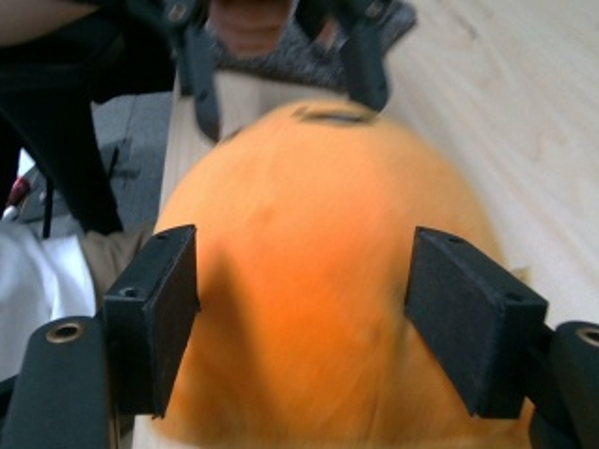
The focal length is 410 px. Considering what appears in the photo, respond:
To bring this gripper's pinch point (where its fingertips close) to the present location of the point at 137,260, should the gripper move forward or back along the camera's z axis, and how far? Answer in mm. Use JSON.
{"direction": "back", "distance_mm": 33}

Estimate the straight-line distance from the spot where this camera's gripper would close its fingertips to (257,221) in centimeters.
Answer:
1.3

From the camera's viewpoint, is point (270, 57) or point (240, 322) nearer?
point (240, 322)

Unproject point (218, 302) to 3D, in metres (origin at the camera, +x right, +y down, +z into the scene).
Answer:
(-0.022, 0.021, 0.108)

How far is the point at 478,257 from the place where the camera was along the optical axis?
0.086 m

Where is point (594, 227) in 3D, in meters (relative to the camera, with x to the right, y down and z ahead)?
(0.148, 0.001, 0.218)

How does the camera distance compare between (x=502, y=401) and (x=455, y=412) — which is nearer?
(x=502, y=401)

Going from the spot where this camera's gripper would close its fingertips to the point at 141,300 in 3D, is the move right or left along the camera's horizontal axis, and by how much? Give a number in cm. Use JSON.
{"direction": "left", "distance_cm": 2.5}

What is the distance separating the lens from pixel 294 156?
138mm

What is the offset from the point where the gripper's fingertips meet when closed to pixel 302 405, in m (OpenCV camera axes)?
(0.002, 0.045, 0.003)

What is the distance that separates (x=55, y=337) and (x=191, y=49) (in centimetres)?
12.6

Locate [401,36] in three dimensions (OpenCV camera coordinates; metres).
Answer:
(0.089, -0.166, 0.366)

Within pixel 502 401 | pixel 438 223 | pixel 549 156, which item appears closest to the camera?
pixel 502 401

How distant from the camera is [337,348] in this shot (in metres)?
0.115

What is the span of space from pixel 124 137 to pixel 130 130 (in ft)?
0.146

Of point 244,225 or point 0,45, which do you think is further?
point 0,45

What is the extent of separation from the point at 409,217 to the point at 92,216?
1.629 feet

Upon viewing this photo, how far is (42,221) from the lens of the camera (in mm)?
1228

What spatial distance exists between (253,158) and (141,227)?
11.32 inches

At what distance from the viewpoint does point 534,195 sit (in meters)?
0.236

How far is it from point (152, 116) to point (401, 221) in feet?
5.303

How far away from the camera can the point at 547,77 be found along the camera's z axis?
30.0 centimetres

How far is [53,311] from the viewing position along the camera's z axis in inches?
11.47

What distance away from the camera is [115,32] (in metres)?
0.359

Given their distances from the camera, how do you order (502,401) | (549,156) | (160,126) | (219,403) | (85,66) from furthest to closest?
1. (160,126)
2. (85,66)
3. (549,156)
4. (219,403)
5. (502,401)

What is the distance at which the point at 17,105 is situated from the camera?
380 mm

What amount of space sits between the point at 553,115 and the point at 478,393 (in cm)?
25.9
